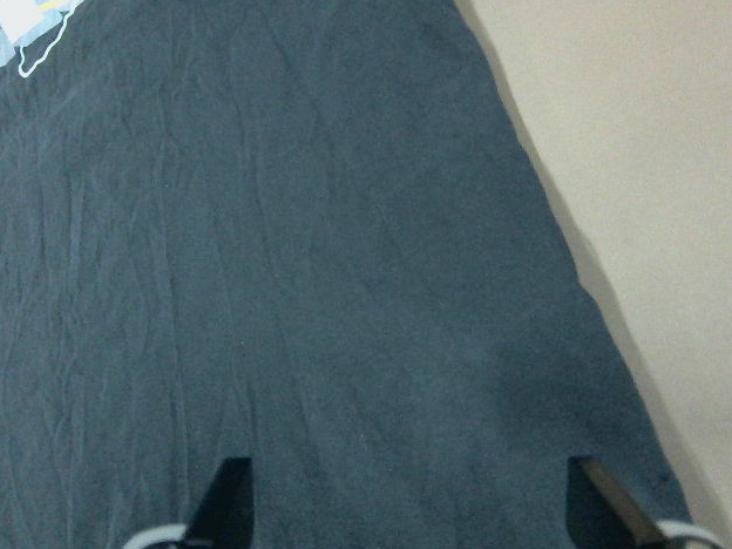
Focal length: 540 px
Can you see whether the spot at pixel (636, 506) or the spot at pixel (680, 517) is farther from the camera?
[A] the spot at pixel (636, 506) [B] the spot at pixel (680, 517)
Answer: [B]
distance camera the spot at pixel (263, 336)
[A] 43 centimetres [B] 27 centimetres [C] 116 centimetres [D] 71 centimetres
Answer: [B]
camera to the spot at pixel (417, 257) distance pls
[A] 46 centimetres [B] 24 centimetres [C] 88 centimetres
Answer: [B]
